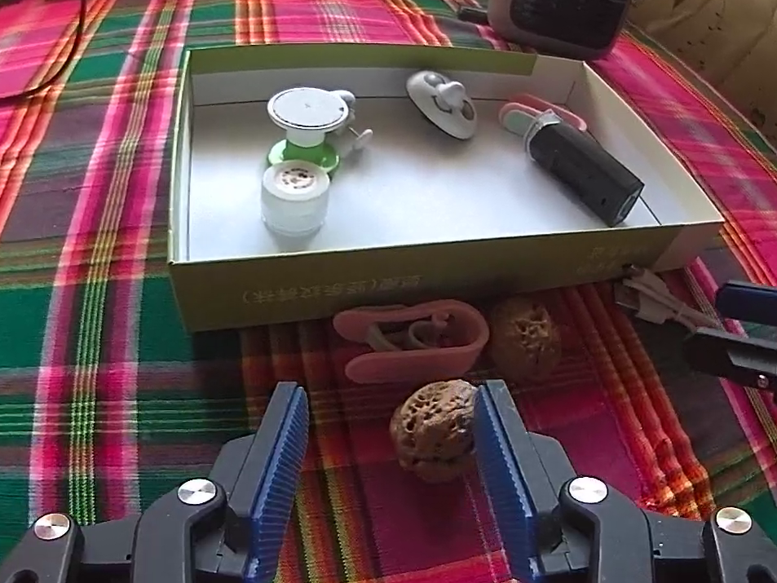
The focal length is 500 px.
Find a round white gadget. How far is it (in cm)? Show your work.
Pixel: (443, 104)
Opposite edges: (416, 73), (476, 133)
Size in pixels = √((476 − 416)² + (133 − 73)²) = 85 px
Actual size ≈ 4.5 cm
Distance = focal length × actual size / size in pixels = 500 × 4.5 / 85 = 26.5 cm
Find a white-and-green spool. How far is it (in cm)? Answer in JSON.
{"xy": [306, 129], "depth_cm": 19.4}
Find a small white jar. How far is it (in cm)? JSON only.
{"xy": [294, 200], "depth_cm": 18.3}
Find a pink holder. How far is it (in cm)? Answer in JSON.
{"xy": [414, 341], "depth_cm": 16.3}
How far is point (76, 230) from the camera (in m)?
0.18
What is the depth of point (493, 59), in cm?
27.3
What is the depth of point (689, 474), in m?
0.15
